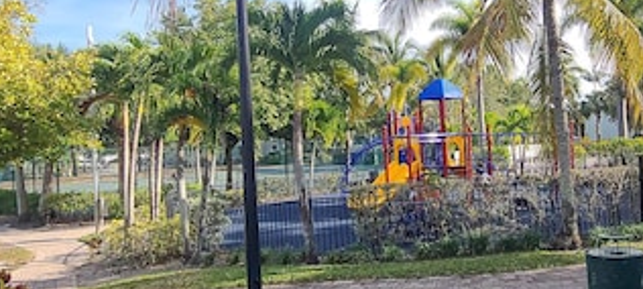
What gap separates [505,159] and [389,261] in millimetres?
12409

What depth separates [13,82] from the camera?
28.1 feet

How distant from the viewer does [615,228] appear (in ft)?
35.2

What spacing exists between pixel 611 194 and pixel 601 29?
12.3ft

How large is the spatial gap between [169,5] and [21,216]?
22783 millimetres

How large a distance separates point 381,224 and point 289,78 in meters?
3.26

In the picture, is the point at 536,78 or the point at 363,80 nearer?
the point at 536,78

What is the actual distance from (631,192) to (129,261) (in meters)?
9.98

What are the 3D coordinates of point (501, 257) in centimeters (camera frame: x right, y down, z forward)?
(276, 173, 967)

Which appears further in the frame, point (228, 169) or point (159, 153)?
point (228, 169)

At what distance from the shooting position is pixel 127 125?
1668 centimetres

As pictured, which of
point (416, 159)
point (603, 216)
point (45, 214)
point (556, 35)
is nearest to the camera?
point (556, 35)

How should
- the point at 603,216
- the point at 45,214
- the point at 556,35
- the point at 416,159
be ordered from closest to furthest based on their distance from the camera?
the point at 556,35
the point at 603,216
the point at 416,159
the point at 45,214

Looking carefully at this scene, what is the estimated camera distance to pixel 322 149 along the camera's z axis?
1473 inches

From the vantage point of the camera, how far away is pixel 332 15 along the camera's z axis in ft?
36.5

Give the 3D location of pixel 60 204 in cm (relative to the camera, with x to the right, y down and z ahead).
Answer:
(-883, 206, 2375)

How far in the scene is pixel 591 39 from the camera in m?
9.81

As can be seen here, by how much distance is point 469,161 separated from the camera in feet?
51.2

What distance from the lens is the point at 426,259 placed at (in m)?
10.4

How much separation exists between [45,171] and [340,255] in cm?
1501

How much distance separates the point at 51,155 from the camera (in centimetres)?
968

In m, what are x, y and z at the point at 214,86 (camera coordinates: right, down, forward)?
(-2.00, -1.12, 12.96)

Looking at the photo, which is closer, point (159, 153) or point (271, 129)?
point (159, 153)
